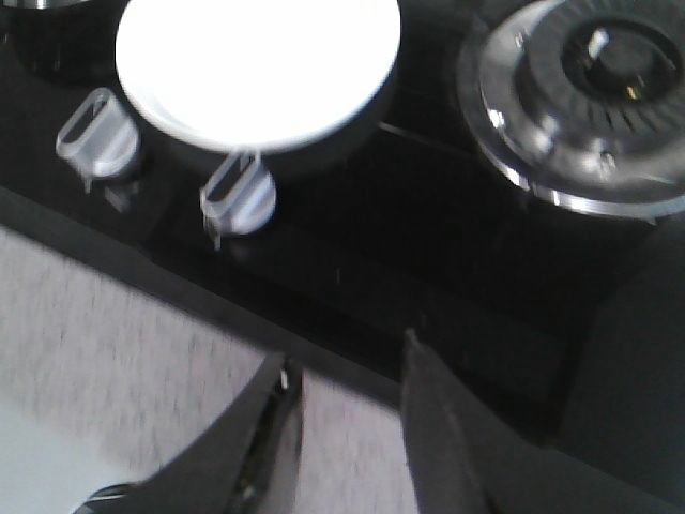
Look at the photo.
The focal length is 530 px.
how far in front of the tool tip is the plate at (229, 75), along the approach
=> 0.276 meters
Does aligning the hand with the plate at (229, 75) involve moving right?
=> no
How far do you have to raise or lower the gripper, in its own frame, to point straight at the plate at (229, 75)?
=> up: 0.052 meters
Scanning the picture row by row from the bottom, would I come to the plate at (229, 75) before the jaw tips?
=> no
